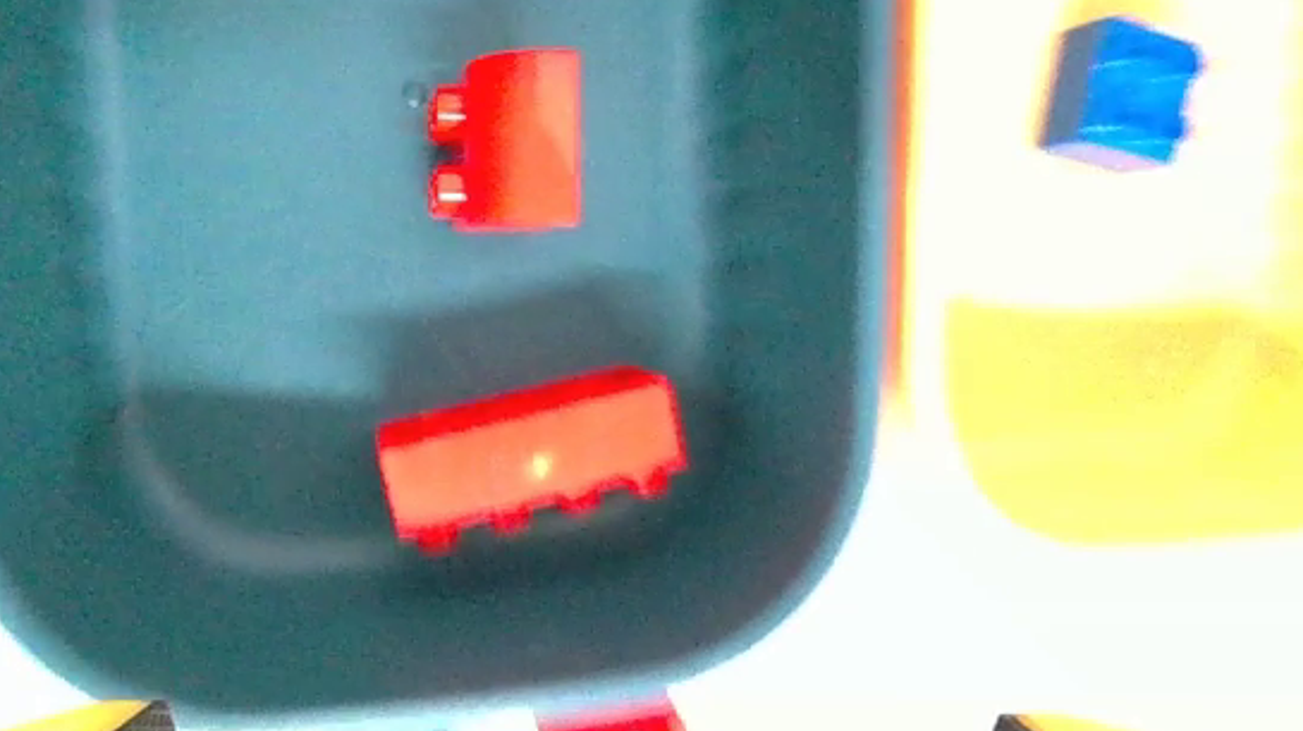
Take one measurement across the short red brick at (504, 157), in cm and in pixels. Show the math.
True size ≈ 3.4 cm
Endpoints: (504, 51), (504, 232)
Apparent size = 232 - 51 = 181 px
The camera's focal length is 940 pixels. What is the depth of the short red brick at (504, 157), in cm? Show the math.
Depth = focal length · true size / apparent size = 940 · 3.4 / 181 = 17.7 cm
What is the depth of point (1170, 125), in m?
0.235
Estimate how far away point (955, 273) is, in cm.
24.9
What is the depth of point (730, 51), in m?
0.214
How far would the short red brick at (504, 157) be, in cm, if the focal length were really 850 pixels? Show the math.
Depth = focal length · true size / apparent size = 850 · 3.4 / 181 = 16.0 cm
